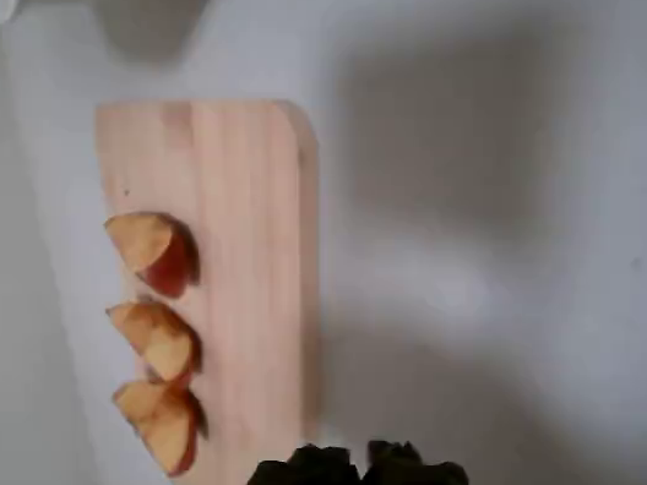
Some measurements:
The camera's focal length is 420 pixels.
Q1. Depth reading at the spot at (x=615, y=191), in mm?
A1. 96 mm

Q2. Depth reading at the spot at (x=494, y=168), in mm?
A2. 109 mm

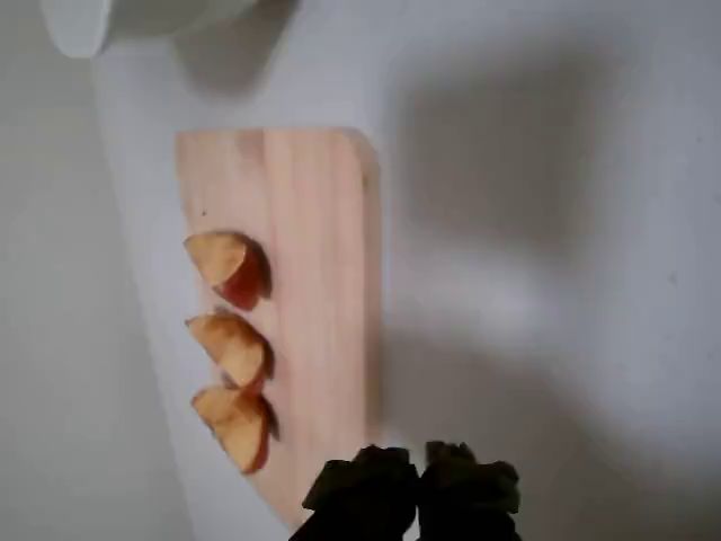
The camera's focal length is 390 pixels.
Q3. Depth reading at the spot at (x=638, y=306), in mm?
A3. 93 mm

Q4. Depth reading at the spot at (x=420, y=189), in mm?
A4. 125 mm

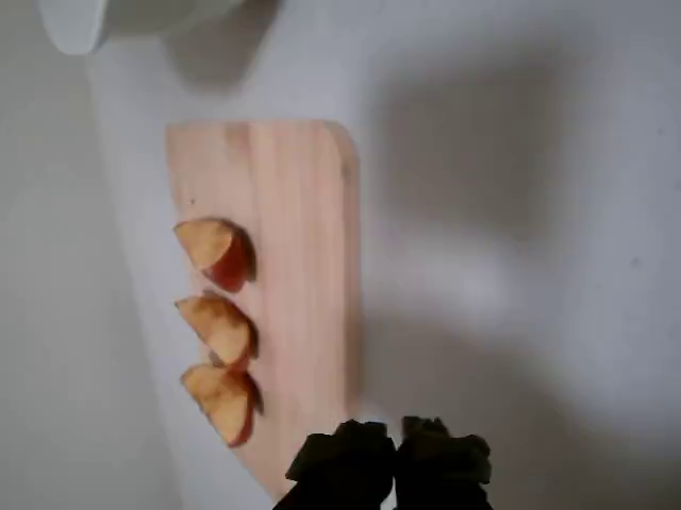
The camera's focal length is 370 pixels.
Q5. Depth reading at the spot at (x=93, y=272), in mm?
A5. 361 mm

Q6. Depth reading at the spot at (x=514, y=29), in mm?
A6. 89 mm

